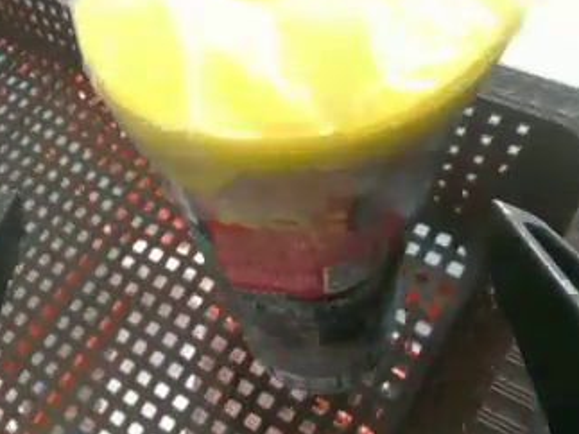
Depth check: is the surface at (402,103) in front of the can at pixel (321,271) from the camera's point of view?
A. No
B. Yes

B

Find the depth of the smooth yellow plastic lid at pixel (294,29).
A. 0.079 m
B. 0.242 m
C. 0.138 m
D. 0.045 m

A

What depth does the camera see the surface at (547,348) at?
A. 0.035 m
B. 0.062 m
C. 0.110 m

C

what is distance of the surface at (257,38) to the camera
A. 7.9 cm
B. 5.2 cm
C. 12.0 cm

A

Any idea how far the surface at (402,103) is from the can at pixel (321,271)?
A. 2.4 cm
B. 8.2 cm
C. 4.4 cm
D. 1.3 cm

C

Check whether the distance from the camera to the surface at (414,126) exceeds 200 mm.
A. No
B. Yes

A

